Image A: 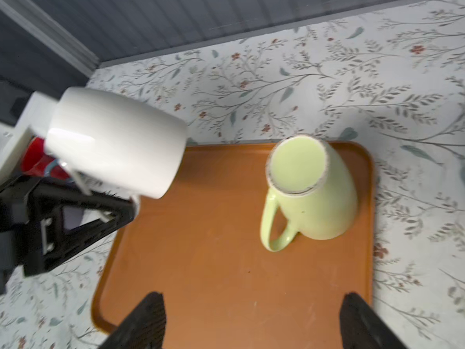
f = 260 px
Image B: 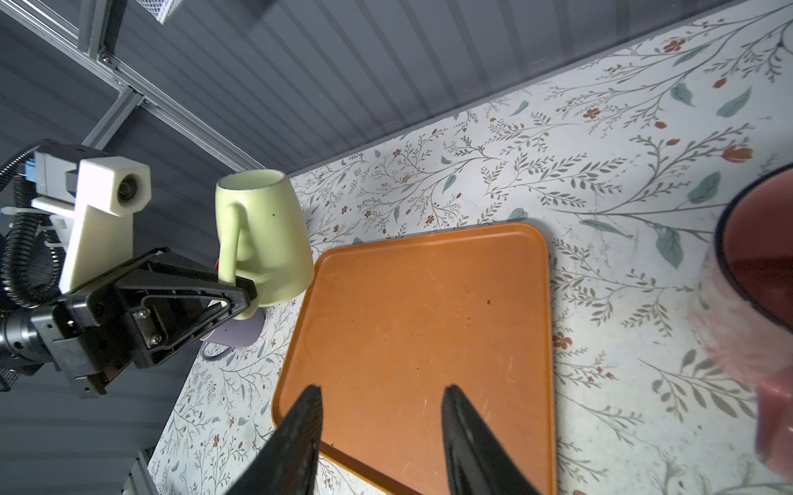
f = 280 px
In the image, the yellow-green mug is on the left.
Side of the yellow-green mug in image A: right.
